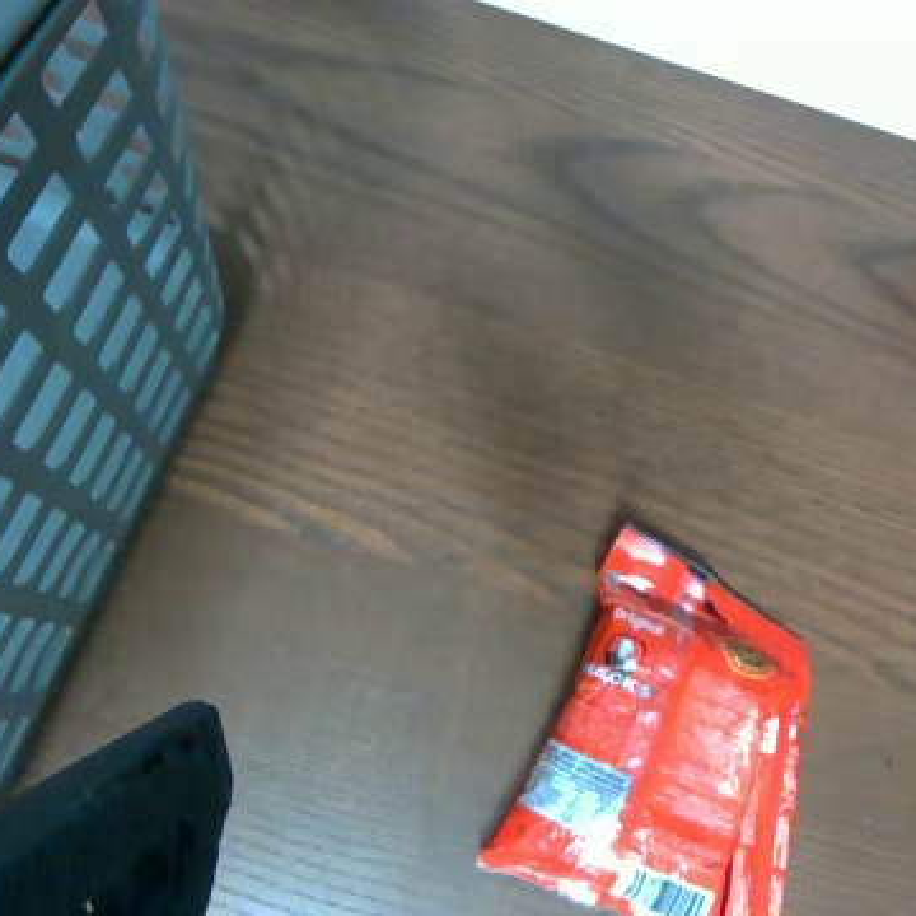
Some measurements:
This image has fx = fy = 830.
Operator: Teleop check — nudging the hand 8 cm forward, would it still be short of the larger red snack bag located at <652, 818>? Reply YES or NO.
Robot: YES
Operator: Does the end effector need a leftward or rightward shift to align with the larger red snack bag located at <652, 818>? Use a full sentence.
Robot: With the gripper as reference, the larger red snack bag located at <652, 818> sits to the right.
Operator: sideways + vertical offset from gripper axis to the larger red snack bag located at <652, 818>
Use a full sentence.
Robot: In gripper coordinates, pointing the fingers straight at the larger red snack bag located at <652, 818> calls for a shift of 3.2 cm to the right and 22.9 cm down.
